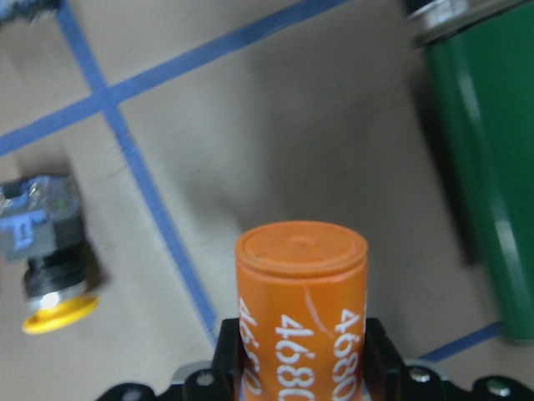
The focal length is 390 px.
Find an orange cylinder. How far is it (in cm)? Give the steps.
Location: (303, 269)
Opposite edges: (239, 311), (365, 311)
Size in the image = 365 - 239 = 126 px
Real size ≈ 4.2 cm
Depth = focal length * real size / size in the image = 390 * 4.2 / 126 = 13.0 cm
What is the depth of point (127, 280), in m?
0.241
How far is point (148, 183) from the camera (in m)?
0.231
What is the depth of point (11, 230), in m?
0.196
